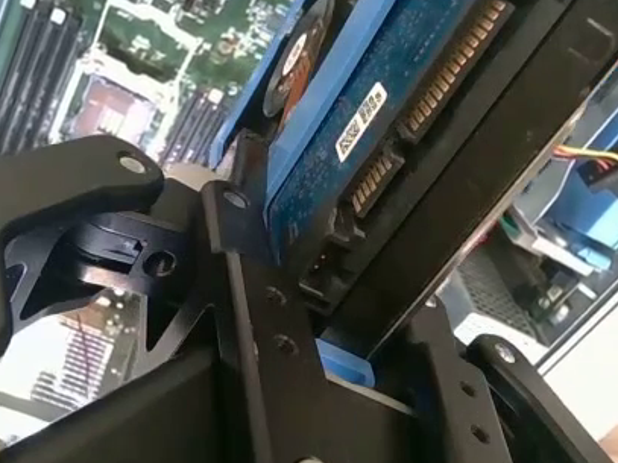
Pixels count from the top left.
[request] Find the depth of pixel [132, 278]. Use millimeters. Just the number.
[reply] 106
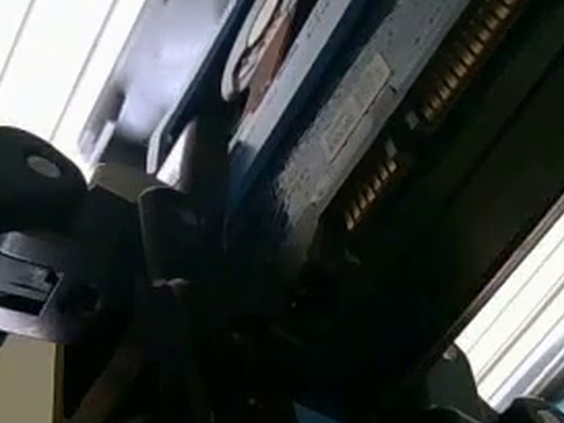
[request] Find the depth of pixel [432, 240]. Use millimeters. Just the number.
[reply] 104
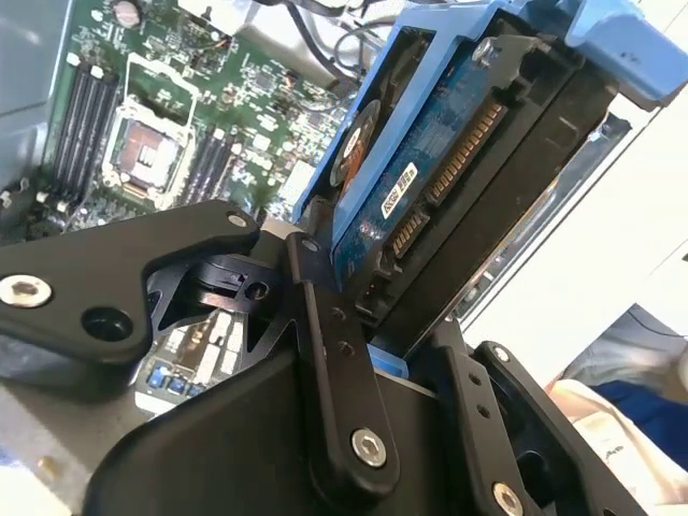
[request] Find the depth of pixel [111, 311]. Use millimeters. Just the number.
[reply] 69
